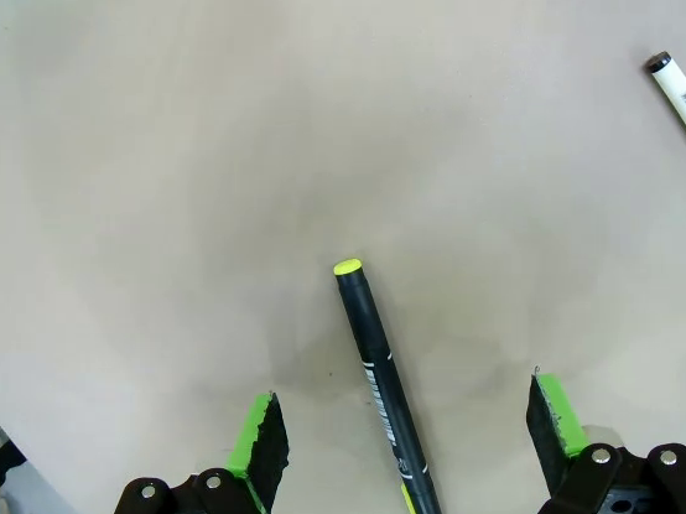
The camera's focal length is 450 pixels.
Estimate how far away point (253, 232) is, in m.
0.148
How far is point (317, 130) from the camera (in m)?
0.138
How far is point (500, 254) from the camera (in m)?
0.145
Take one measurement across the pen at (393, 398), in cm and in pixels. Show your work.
Physical span ≈ 1.1 cm
Opposite edges: (375, 404), (404, 395)
Span in pixels = √((404 - 375)² + (404 - 395)²) = 30 px
